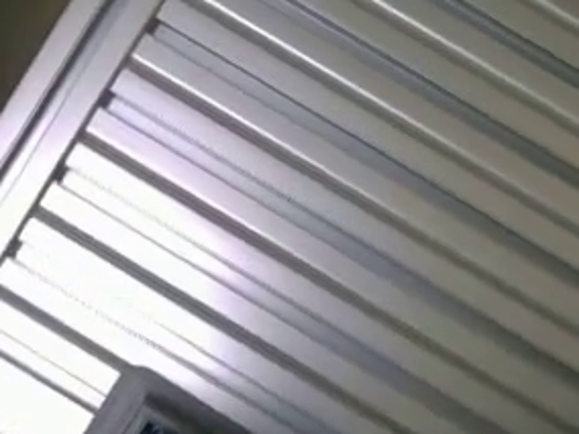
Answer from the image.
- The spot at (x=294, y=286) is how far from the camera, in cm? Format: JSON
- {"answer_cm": 36.1}
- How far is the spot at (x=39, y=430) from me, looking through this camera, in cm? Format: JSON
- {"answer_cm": 33.7}
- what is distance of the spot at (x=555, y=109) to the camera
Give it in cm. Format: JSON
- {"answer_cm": 38.9}
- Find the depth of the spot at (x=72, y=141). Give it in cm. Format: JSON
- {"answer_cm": 35.9}
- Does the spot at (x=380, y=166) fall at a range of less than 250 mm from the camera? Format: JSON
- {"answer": false}
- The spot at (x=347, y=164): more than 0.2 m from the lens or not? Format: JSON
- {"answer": true}
